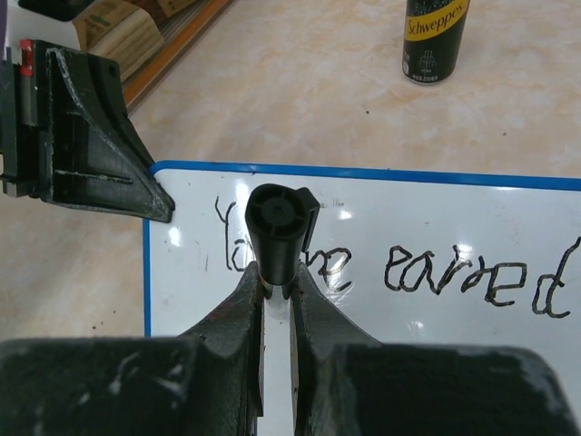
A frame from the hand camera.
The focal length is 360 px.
When the point at 556,330 and the point at 280,63 are compared by camera distance, the farther is the point at 280,63.
Out of the point at 570,234 and the point at 271,359, the one further from the camera is the point at 271,359.
The offset in depth of the point at 369,34 relative to the point at 412,286 is 27cm.
The real-world distance between the point at 280,63 and the point at 412,286 is approximately 39cm.
From where the picture was taken, the point at 430,14 is about 32cm away.
